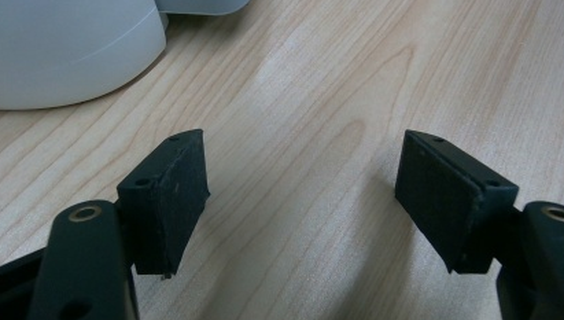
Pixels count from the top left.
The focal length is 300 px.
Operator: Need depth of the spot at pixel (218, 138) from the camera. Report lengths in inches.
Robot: 4.5 inches
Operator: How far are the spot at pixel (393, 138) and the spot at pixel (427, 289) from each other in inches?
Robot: 2.1 inches
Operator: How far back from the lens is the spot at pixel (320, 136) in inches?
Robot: 4.5 inches
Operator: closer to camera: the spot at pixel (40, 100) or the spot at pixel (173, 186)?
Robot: The spot at pixel (173, 186)
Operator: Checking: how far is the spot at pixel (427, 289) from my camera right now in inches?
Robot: 3.6 inches
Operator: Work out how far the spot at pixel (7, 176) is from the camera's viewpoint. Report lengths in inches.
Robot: 4.2 inches
